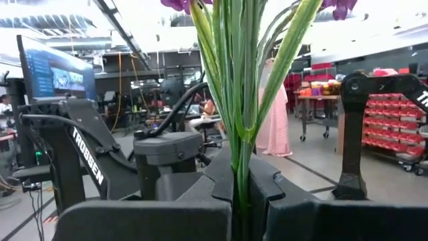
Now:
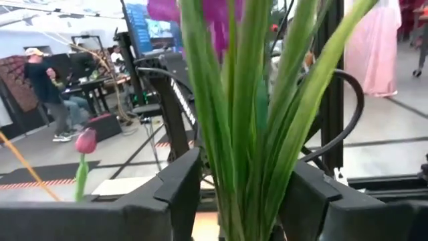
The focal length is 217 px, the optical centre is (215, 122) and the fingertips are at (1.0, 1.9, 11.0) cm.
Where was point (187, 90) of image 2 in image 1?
[95, 142]
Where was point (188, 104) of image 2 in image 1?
[95, 158]
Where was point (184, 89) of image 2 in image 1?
[91, 141]
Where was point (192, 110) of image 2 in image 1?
[100, 165]
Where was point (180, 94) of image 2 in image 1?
[84, 146]
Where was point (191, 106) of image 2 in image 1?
[99, 161]
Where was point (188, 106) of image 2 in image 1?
[95, 162]
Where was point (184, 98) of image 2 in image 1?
[90, 151]
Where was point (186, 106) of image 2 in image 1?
[92, 161]
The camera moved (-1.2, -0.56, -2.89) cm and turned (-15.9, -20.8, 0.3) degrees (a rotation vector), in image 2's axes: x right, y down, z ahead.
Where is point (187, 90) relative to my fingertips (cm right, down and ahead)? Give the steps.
In image 1: (95, 142)
Lens distortion: small
Corrected for the turn = (95, 142) rotated by (15.9, 20.8, -0.3) degrees = (183, 82)
Disparity in y = 82 - 90 = -8 px, too small to triangulate
Depth by eye ~ 35.6 cm
Right of the camera = (x - centre x) * depth / focal length = (187 - 215) * 35.6 / 217 = -4.6 cm
Down from the camera = (y - centre y) * depth / focal length = (90 - 122) * 35.6 / 217 = -5.2 cm
From the fingertips = (right, down, depth) - fingertips = (-4.6, -5.2, 35.6) - (1.0, 1.9, 11.0) = (-5.6, -7.1, 24.6) cm
Between the fingers? no
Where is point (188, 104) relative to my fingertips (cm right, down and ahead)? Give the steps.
In image 1: (95, 158)
Lens distortion: small
Corrected for the turn = (95, 158) rotated by (15.9, 20.8, -0.3) degrees = (185, 96)
Disparity in y = 96 - 104 = -8 px, too small to triangulate
Depth by eye ~ 34.7 cm
Right of the camera = (x - centre x) * depth / focal length = (188 - 215) * 34.7 / 217 = -4.3 cm
Down from the camera = (y - centre y) * depth / focal length = (104 - 122) * 34.7 / 217 = -2.9 cm
From the fingertips = (right, down, depth) - fingertips = (-4.3, -2.9, 34.7) - (1.0, 1.9, 11.0) = (-5.3, -4.8, 23.7) cm
Between the fingers? no
